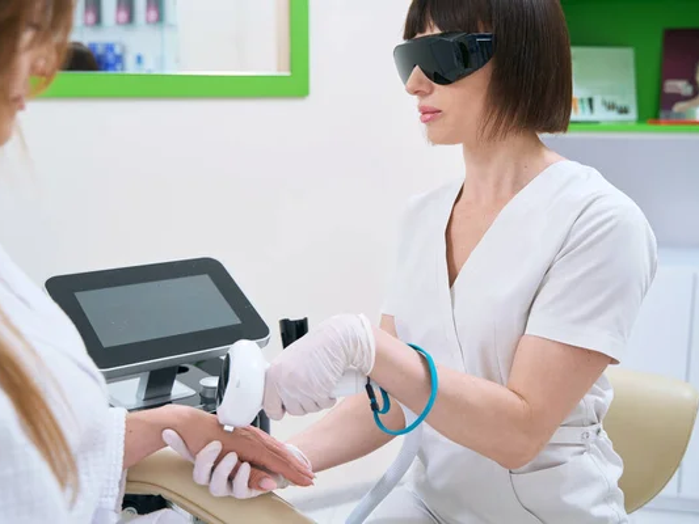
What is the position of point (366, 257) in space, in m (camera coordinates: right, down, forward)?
(0.05, -0.01, 2.58)

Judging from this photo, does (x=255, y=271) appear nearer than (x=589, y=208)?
No

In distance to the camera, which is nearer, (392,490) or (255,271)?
(392,490)

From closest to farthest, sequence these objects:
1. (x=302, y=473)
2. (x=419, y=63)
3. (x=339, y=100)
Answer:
(x=302, y=473)
(x=419, y=63)
(x=339, y=100)

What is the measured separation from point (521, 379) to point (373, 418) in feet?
1.21

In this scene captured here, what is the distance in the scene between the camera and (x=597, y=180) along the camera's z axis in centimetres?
135

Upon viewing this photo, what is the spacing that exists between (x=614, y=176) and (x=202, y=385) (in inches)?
74.9

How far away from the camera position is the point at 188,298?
4.84 ft

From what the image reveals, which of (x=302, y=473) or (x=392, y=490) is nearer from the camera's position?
(x=302, y=473)

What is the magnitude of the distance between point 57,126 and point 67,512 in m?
1.34

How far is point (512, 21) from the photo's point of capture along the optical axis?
133 centimetres

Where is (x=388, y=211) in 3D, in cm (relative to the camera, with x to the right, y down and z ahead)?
(12, -16, 258)

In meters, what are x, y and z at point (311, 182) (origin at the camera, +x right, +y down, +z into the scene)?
(-0.11, -0.23, 2.44)

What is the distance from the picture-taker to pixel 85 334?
1.33 meters

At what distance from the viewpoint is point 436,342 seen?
1407mm

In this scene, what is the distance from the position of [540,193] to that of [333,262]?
4.05 feet

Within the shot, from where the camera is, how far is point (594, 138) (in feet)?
9.27

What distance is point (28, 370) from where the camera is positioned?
833 millimetres

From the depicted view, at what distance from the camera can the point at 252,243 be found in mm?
2375

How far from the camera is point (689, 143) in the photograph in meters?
2.79

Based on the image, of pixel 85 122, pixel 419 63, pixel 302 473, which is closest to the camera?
pixel 302 473

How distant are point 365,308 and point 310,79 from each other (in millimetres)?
731

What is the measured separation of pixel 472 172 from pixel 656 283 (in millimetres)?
1250
